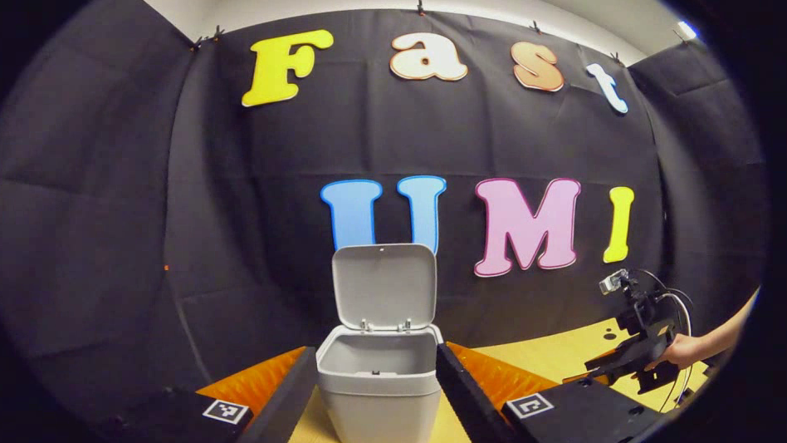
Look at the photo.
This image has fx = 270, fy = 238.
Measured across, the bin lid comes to 19.1 centimeters.
